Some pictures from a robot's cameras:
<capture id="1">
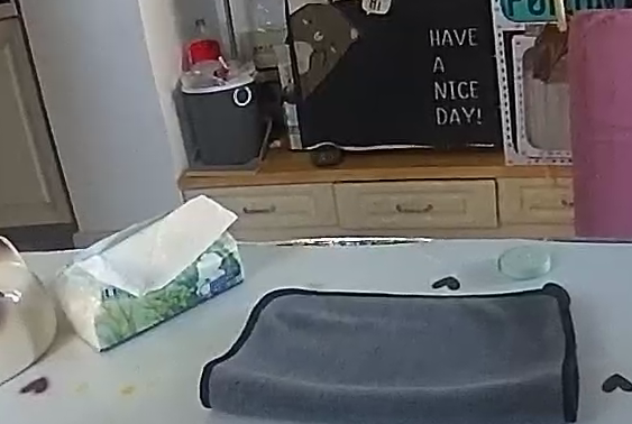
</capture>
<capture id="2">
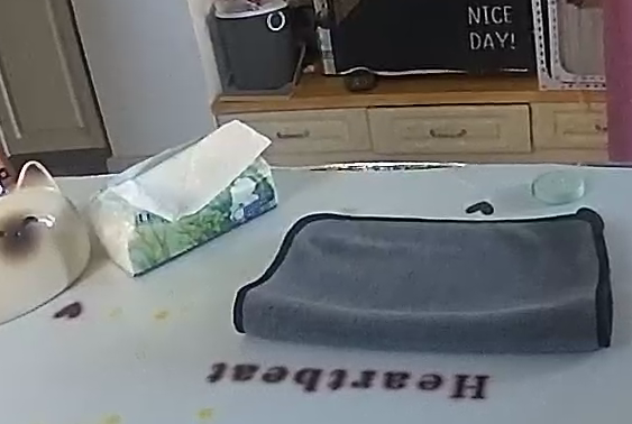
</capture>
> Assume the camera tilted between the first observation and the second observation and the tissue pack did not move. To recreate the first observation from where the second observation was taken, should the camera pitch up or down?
up
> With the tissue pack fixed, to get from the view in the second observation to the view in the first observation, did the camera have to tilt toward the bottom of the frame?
no
